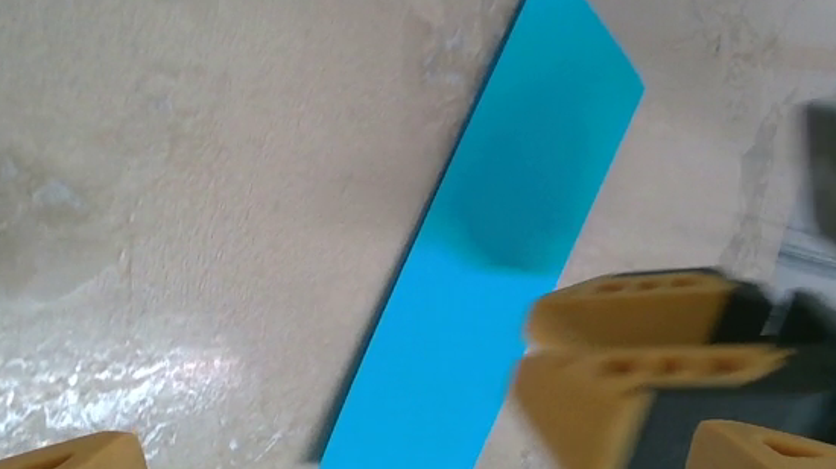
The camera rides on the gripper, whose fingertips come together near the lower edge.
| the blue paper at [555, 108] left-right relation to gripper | Right. |
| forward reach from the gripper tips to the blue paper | 0.17 metres. |
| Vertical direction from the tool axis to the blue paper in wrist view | Up. |
